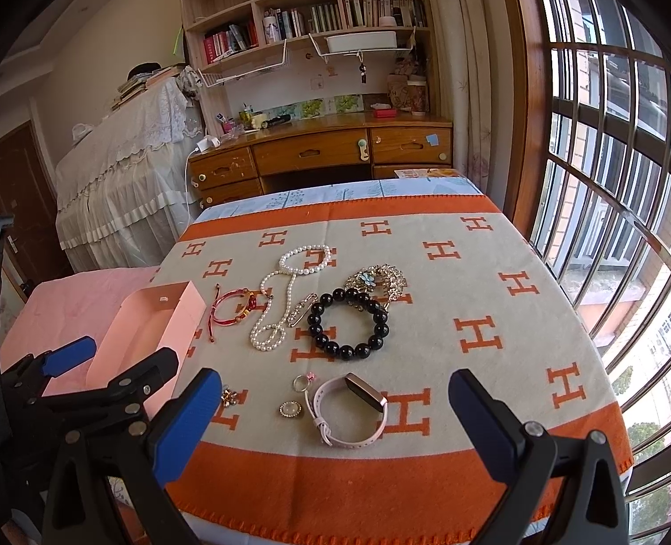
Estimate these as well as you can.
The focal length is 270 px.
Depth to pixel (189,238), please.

0.531 m from the camera.

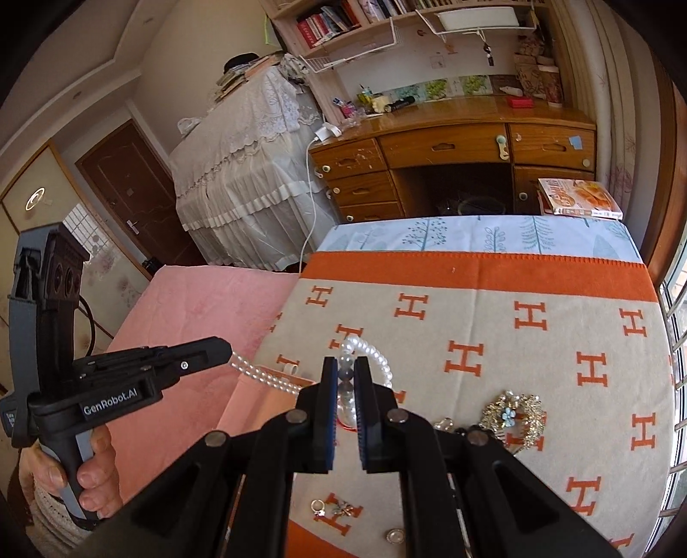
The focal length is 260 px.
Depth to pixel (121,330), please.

1.312 m from the camera.

